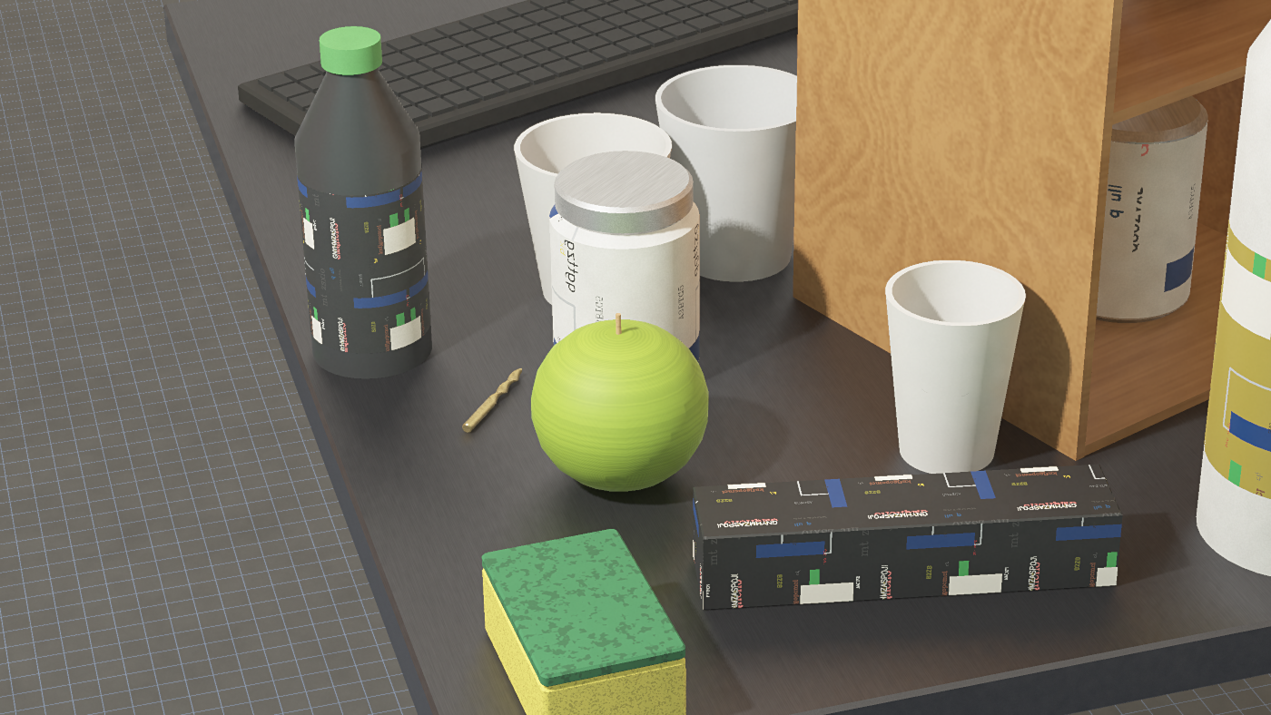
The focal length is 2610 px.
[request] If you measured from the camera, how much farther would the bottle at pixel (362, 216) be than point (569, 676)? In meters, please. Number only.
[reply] 0.24
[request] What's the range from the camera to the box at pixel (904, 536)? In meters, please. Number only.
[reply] 1.14
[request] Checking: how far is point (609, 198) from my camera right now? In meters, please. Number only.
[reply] 1.27
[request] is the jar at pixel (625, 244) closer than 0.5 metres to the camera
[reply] No.
